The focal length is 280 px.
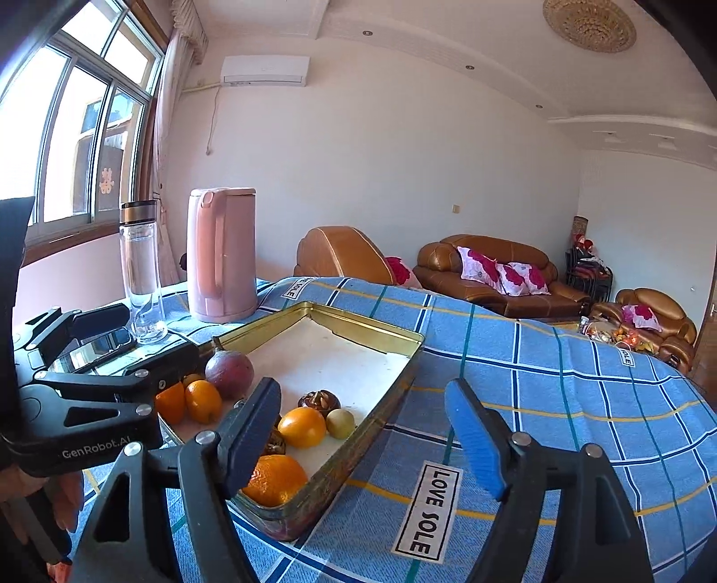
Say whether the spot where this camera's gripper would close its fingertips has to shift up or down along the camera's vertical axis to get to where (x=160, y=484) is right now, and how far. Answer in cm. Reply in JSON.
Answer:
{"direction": "down", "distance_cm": 2.1}

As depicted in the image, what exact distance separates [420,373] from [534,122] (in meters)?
4.119

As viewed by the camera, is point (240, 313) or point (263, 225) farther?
point (263, 225)

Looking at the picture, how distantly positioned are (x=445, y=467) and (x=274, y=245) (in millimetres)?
2456

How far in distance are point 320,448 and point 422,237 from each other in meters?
2.742

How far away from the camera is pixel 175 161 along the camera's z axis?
1.810 metres

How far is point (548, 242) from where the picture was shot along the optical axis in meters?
3.210

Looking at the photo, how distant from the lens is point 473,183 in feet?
8.756

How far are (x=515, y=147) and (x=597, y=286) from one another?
6.911 feet

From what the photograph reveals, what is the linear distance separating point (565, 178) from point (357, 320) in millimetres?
4472

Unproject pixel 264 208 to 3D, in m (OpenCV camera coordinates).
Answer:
(-0.875, -0.897, 2.246)

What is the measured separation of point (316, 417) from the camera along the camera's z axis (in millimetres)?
211

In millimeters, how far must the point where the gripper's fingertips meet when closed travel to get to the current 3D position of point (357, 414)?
151

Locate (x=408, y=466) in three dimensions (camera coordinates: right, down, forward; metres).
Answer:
(0.040, 0.136, 0.208)

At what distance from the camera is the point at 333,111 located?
205.9cm

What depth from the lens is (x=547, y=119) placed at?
2.501 metres

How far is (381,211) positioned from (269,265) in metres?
1.173

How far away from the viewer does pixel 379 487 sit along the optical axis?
0.605ft

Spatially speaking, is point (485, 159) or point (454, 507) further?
point (485, 159)

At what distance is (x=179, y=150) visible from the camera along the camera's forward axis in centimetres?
178.1

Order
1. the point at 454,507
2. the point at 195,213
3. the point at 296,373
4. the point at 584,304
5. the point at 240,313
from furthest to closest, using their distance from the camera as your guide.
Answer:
the point at 584,304
the point at 240,313
the point at 195,213
the point at 296,373
the point at 454,507

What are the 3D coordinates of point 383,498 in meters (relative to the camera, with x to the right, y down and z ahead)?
(0.017, 0.145, 0.174)

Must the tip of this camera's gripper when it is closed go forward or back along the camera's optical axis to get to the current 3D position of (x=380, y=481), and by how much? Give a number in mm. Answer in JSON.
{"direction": "forward", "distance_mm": 61}

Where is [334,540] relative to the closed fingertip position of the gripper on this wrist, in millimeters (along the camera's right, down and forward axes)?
(-20, 119, 7)

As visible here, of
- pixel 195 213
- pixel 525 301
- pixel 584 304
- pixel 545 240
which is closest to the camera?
pixel 195 213

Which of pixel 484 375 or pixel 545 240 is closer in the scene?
pixel 484 375

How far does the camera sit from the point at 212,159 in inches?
76.04
